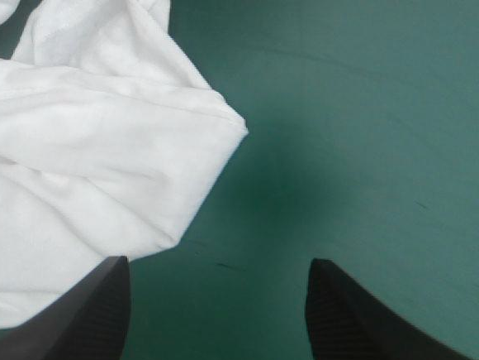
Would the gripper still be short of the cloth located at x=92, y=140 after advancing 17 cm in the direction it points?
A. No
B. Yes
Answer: A.
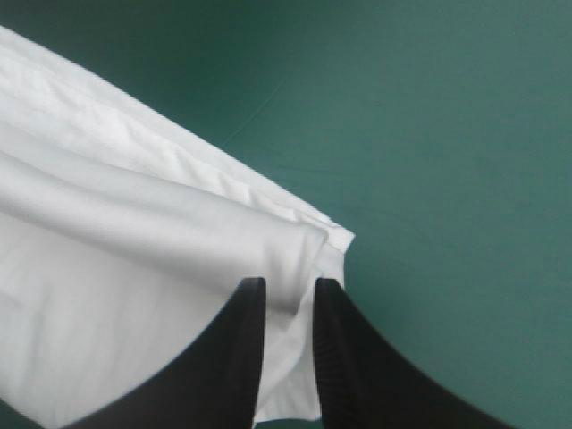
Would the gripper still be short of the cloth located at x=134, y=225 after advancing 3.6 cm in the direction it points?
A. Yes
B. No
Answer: A.
